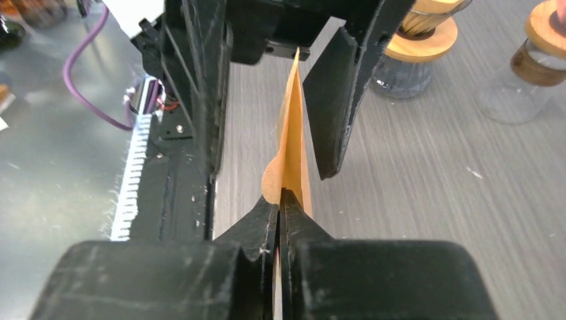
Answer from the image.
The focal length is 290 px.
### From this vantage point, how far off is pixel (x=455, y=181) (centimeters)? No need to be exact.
About 41 cm.

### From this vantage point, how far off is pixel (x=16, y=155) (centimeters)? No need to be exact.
I'd say 46 cm.

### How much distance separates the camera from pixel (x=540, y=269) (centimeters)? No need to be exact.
Roughly 35 cm from the viewpoint.

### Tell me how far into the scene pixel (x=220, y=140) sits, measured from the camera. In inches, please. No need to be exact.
It's about 5 in away.

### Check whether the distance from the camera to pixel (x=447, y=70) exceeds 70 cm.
no

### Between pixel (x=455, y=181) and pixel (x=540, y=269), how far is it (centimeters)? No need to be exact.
I get 14 cm.

